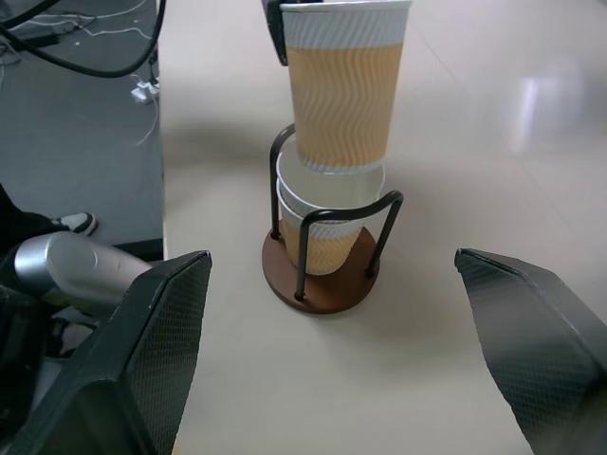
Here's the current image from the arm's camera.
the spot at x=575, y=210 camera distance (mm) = 378
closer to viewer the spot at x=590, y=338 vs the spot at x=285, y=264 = spot at x=590, y=338
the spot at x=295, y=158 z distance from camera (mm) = 232
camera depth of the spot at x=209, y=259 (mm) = 102
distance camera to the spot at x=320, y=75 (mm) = 176
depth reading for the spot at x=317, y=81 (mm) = 179
